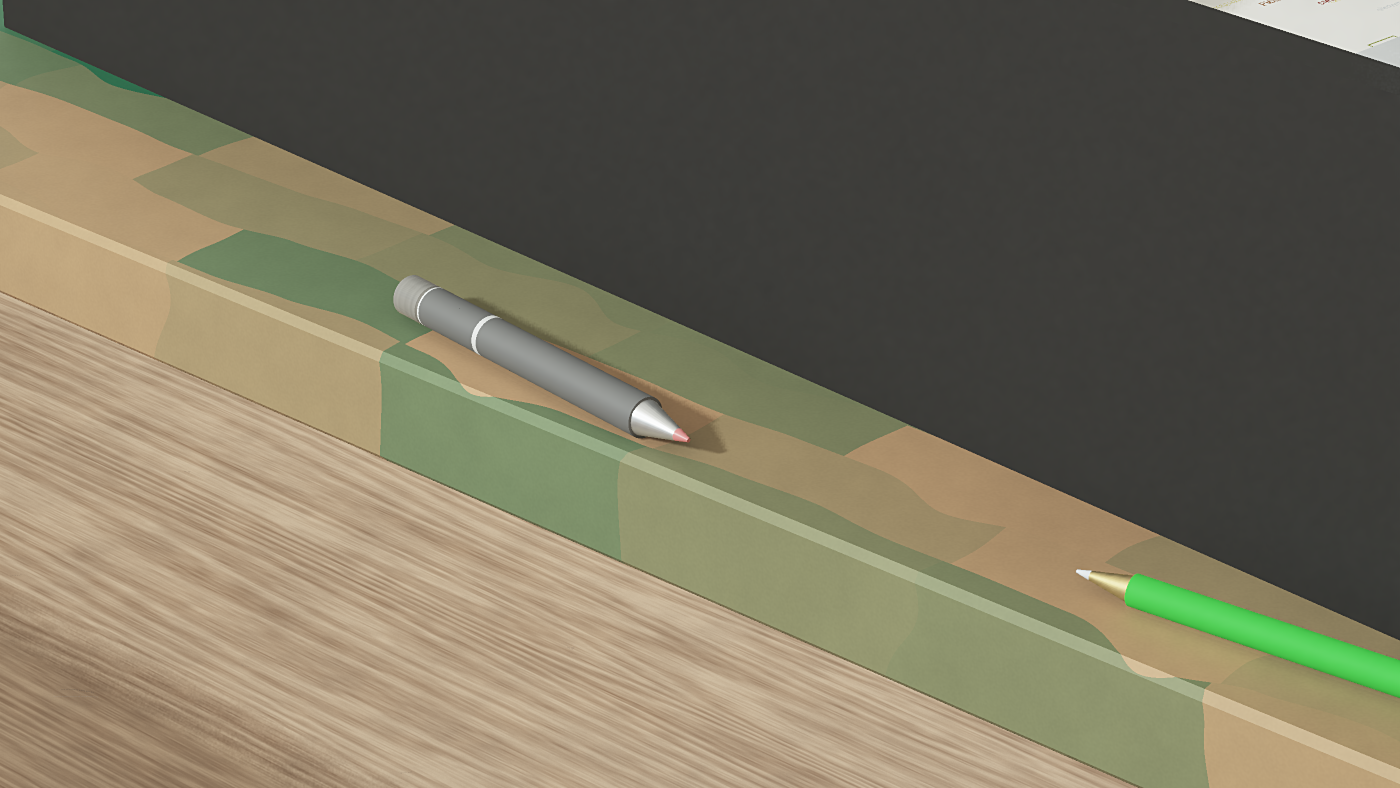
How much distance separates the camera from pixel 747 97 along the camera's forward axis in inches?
35.30

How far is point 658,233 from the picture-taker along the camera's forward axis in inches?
36.84

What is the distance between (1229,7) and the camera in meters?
1.098

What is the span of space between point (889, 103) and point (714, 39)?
2.28 inches

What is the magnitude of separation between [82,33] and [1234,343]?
0.429 m

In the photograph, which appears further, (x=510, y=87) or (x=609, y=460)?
(x=510, y=87)

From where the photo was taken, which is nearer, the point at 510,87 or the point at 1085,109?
the point at 1085,109

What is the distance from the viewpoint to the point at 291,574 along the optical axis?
101.70 inches

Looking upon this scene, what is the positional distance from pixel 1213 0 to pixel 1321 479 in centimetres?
33.3

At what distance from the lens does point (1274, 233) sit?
789 mm

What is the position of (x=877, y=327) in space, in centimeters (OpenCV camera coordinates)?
(4.2, -1.6, 88.7)

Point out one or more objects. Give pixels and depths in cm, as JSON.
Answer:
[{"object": "pen", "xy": [535, 360], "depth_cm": 90.0}]

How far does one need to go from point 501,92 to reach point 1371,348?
276mm

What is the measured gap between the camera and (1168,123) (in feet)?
2.629

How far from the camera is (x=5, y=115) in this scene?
1.065 metres

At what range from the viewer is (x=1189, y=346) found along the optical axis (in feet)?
2.676

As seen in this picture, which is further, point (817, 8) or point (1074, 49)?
point (817, 8)

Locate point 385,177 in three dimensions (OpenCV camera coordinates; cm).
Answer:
(-8.5, -5.9, 101.2)
